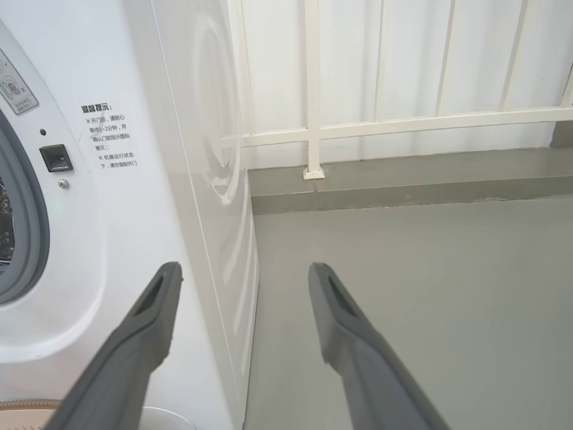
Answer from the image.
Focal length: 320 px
In terms of depth, which comes first from the camera: the point at (x=336, y=260) or the point at (x=405, y=189)?
=> the point at (x=336, y=260)
Next: the point at (x=452, y=61) or the point at (x=220, y=402), which is closer to the camera?
=> the point at (x=220, y=402)
Compared with the point at (x=9, y=340), is the point at (x=292, y=42) farther from the camera?
=> yes
